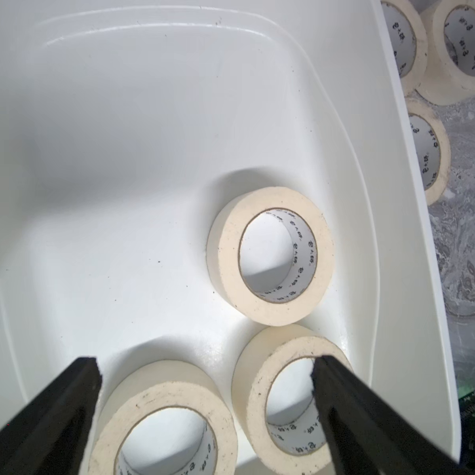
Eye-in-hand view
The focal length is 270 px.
the cream art tape roll at x=279, y=305 left-right offset:
right 2.5 inches
fingertip plane to the cream art tape roll at x=279, y=305:
4.6 inches
